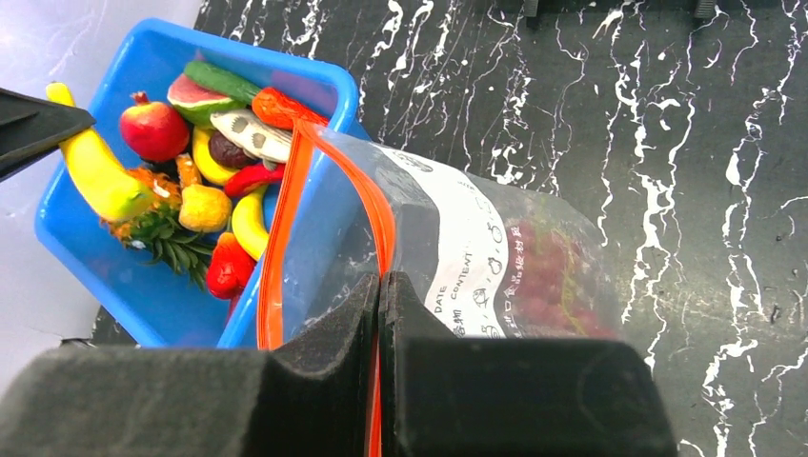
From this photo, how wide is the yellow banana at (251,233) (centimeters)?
3.6 cm
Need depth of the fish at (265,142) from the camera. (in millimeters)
446 mm
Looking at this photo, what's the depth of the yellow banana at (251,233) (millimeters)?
473 mm
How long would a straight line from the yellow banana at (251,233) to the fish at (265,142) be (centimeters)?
10.6 cm
